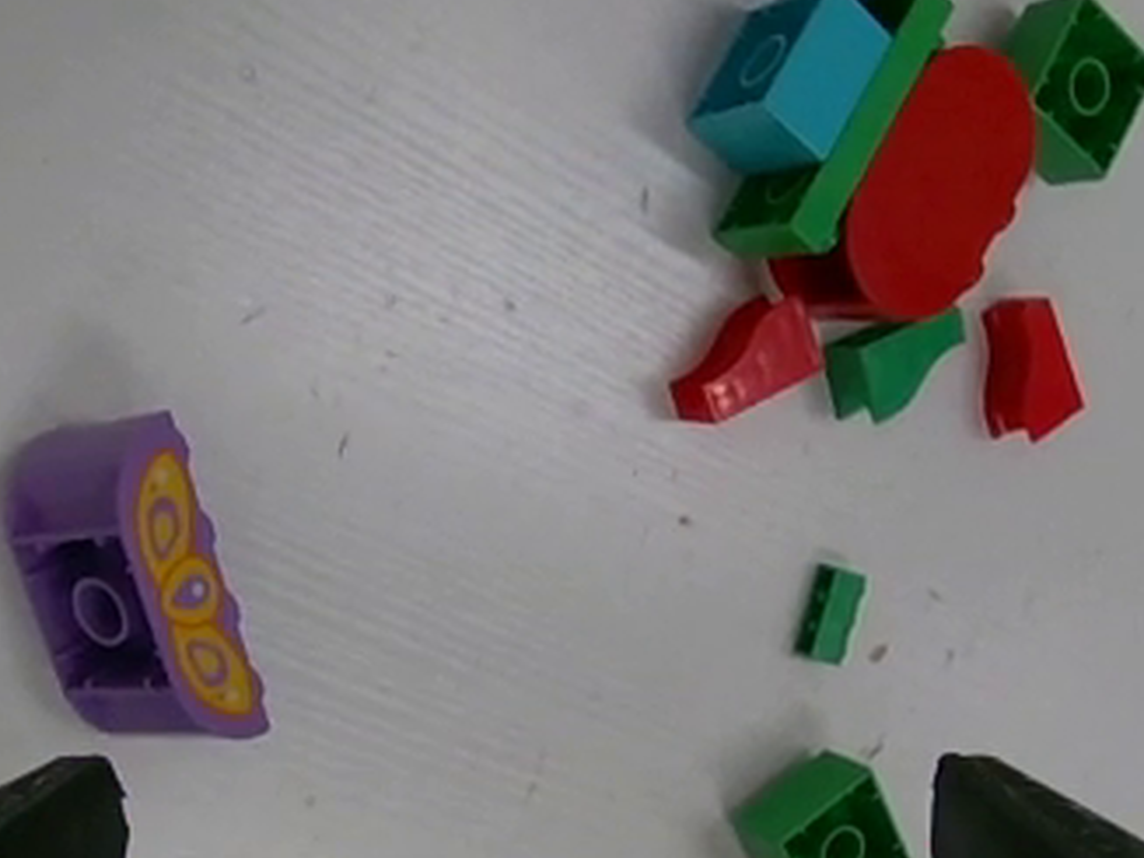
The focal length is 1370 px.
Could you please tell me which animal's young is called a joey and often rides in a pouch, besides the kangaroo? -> The wallaby, for example.
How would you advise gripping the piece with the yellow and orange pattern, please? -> Gently, by its two opposite sides.
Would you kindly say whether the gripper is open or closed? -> The gripper is open, with its fingers wide apart.
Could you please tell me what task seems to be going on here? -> A gripper seems to be picking up or sorting toy building bricks on a pale surface.
How do the green brick near (820, 838) and the purple brick near (134, 576) compare, which is closer to the camera? -> The purple brick
gripper aperture needed for the purple brick near (134, 576)? I need it in mm. No need to be exact. Write numbers in words. -> Thirty-six millimetres
